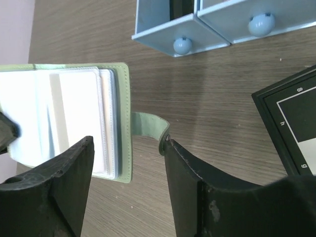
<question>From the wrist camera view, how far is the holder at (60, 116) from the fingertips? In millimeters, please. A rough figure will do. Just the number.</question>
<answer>73</answer>
